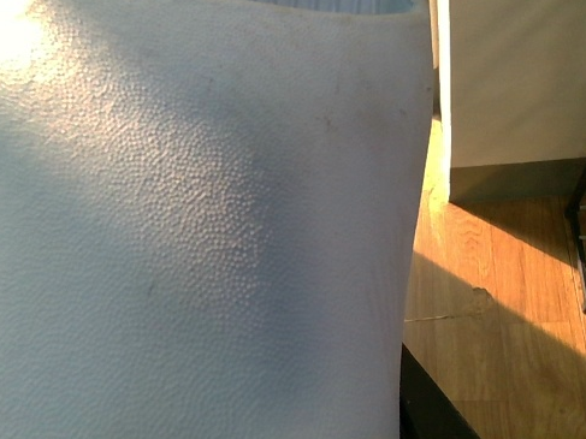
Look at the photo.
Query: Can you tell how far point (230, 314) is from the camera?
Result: 64 mm
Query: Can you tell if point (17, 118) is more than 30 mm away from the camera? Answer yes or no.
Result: Yes
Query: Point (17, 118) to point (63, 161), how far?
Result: 9 mm
